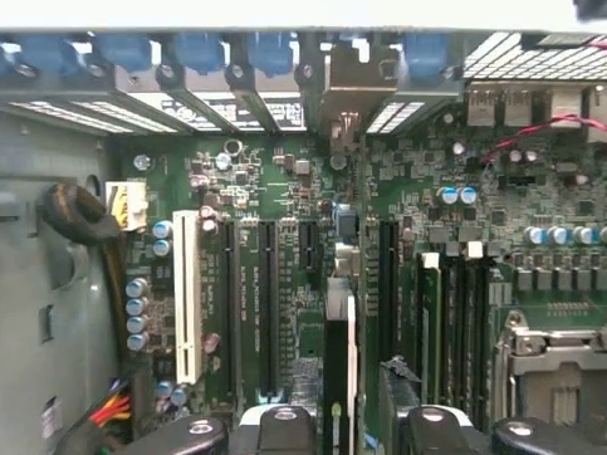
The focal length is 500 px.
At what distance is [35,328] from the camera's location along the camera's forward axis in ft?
0.642

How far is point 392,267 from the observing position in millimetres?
249

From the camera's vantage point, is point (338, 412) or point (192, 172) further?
point (192, 172)

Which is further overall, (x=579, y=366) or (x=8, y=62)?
(x=579, y=366)

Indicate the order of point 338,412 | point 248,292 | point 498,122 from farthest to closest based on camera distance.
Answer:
point 248,292, point 498,122, point 338,412

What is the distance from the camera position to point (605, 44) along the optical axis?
0.455 feet

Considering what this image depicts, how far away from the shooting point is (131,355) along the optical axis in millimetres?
260

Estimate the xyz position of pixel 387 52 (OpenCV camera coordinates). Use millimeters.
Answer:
(24, -49, 136)

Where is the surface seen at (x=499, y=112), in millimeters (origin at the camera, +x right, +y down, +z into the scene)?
(96, -56, 236)

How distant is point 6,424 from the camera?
0.178 m

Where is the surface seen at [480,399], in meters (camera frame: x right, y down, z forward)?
(0.093, 0.090, 0.255)

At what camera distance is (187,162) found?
255mm

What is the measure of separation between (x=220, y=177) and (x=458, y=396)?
168 mm

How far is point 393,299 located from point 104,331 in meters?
0.147

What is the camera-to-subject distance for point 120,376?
246 millimetres

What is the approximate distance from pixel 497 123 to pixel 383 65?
122mm

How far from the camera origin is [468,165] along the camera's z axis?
0.250m

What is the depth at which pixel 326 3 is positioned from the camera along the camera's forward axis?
0.102m

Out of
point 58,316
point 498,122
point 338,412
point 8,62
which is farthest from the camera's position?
point 498,122

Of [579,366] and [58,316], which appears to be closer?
[58,316]

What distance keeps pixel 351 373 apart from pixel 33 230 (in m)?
0.133

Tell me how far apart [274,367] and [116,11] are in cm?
19.7

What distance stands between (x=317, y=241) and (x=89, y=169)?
115 millimetres
